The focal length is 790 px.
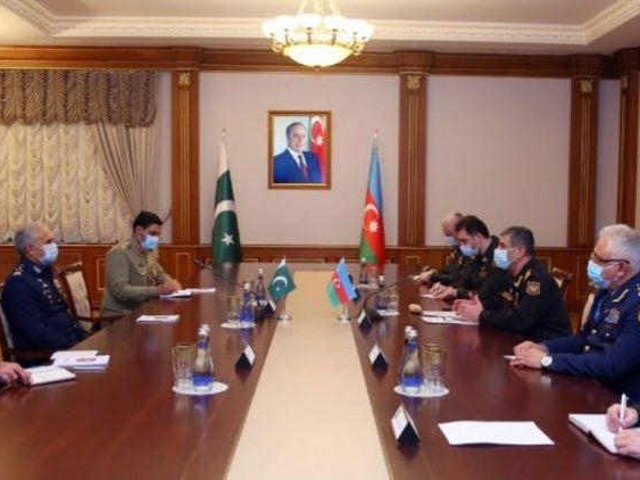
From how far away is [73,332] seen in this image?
4.11 meters

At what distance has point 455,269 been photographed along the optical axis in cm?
596

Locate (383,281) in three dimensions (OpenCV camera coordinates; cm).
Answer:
(43, 28, 528)

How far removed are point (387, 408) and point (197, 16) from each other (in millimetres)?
5941

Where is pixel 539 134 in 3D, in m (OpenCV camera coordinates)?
(2.33, -1.12, 8.30)

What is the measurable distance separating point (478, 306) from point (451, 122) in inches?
193

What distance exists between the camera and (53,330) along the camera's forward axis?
154 inches

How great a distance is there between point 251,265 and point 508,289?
2.75 metres

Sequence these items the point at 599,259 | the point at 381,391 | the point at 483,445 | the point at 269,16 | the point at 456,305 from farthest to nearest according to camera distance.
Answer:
the point at 269,16, the point at 456,305, the point at 599,259, the point at 381,391, the point at 483,445

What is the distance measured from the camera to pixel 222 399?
2.32 metres

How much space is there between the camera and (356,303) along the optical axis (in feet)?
14.3

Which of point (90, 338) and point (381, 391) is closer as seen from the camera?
point (381, 391)

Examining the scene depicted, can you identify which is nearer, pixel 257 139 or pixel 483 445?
pixel 483 445

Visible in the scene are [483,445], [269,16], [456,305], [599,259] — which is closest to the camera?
[483,445]

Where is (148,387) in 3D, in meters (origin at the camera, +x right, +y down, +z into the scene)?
(-0.53, 0.46, 2.48)

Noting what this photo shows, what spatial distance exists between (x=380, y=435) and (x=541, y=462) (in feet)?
1.37

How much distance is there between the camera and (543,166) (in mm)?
8328

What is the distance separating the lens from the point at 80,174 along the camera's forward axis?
833cm

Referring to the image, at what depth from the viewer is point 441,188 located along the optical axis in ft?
27.4

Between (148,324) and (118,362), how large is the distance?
0.81m

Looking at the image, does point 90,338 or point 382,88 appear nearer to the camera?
point 90,338

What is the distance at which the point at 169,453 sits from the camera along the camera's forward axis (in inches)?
73.6

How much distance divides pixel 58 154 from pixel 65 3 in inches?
73.8
